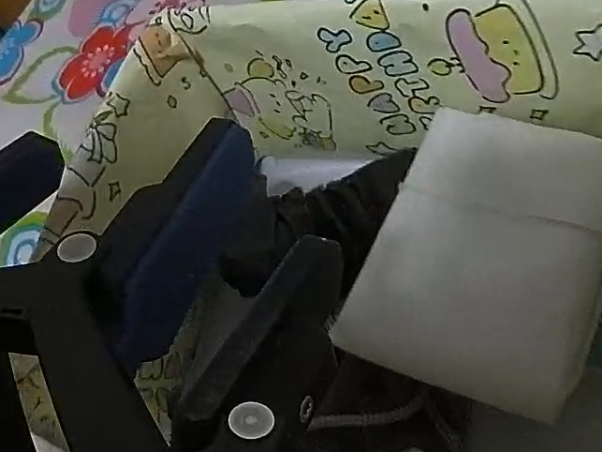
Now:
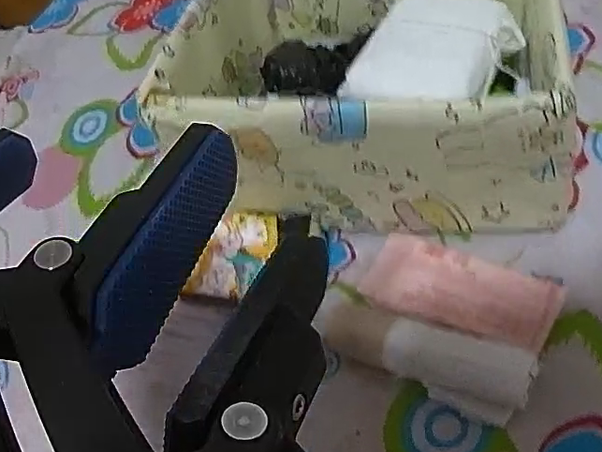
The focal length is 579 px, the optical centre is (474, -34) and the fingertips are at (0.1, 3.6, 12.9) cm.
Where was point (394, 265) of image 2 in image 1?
out of view
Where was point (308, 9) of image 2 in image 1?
[284, 119]
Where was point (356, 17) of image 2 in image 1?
[364, 133]
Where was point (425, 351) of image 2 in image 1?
out of view
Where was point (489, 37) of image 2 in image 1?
[599, 237]
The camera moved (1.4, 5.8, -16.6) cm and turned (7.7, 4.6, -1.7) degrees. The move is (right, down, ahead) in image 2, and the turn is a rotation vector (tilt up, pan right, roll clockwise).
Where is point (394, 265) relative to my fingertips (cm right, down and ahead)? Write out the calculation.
Match in image 1: out of view, so can't triangulate
Depth: about 24.7 cm
Right of the camera: about -3.8 cm
Down from the camera: about 14.2 cm
From the fingertips = (right, down, depth) - fingertips = (-3.8, 14.2, 24.7) - (0.1, 3.6, 12.9) = (-3.9, 10.6, 11.8) cm
Would the fingertips close on that exact spot? no
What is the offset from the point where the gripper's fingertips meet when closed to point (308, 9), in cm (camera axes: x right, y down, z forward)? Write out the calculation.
Match in image 1: (284, 119)
Lens distortion: significant, but it mostly cancels in the depth
With the camera's turn undone = (284, 119) rotated by (-7.7, -4.6, 1.7) degrees = (214, 205)
Shift in y = 205 - 9 = 196 px
Pixels from centre = 205 - (-34) = 239 px
Depth = (focal length * move down - pixels from centre * move ahead) / shift = (579 * 5.8 - 239 * (-16.6)) / 196 = (3358.2 - (-3967.4)) / 196 = 7325.6 / 196 = 37.4 cm
Right of the camera: about -11.0 cm
Down from the camera: about 2.9 cm
From the fingertips = (right, down, depth) - fingertips = (-11.0, 2.9, 37.4) - (0.1, 3.6, 12.9) = (-11.1, -0.7, 24.5) cm
Would the fingertips close on that exact spot? no
